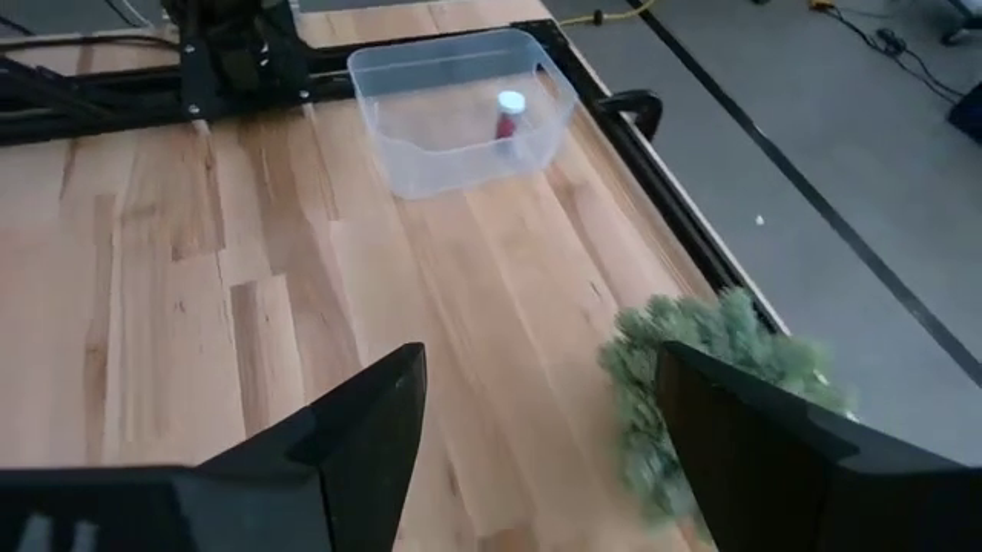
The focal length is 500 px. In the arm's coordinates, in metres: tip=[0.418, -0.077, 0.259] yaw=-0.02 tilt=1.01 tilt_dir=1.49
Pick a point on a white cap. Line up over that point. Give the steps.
White cap: pixel (510, 98)
Where the gripper would land: (481, 548)
Gap right in the image ≈ 0.015 m
Gap up in the image ≈ 0.379 m
Image right, in the arm's axes = (cos(yaw), sin(yaw)) = (cos(-0.02), sin(-0.02)) = (1.000, -0.020)
Image up, in the arm's axes = (-sin(yaw), cos(yaw)) = (0.020, 1.000)
Move = gap right * image right + gap up * image up = 0.015 * (1.000, -0.020) + 0.379 * (0.020, 1.000) = (0.023, 0.379) m
Target = tip + move = (0.418, -0.077) + (0.023, 0.379) = (0.441, 0.302) m
Distance to move = sqrt(0.023^2 + 0.379^2) = 0.380 m
Lined up already (within 0.02 m)? 0.380 >= 0.02, so no
